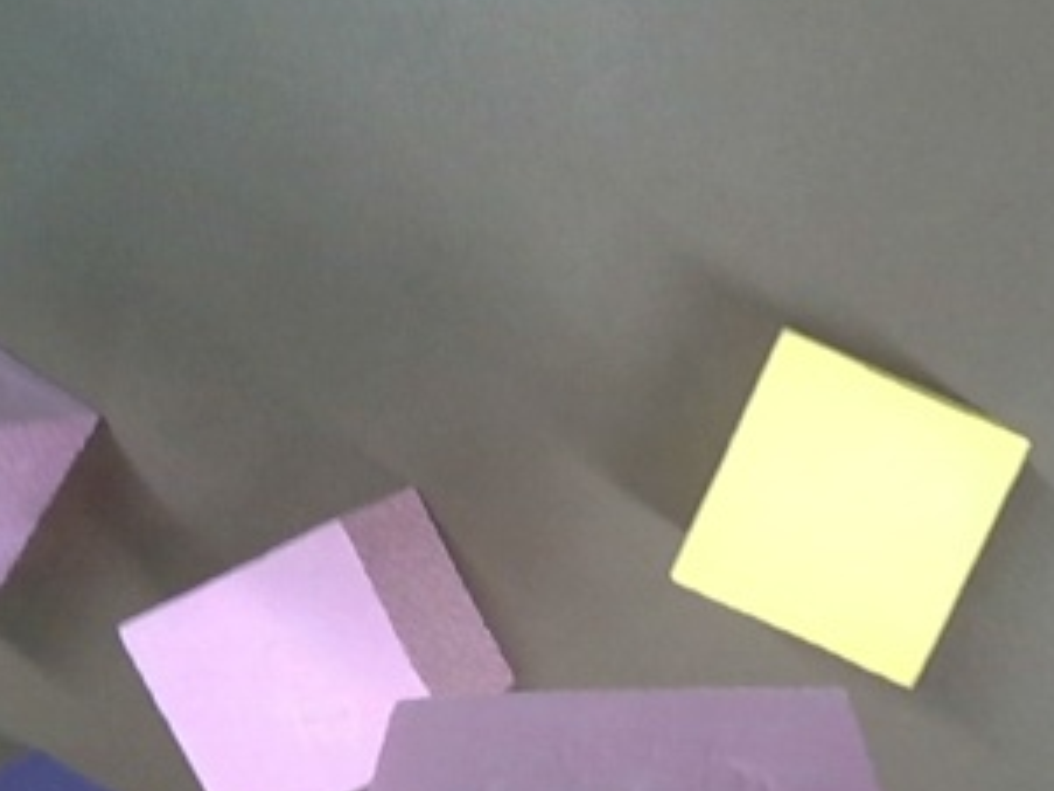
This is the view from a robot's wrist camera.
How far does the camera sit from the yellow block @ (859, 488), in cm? 30.3 centimetres.
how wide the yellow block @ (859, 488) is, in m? 0.060 metres.
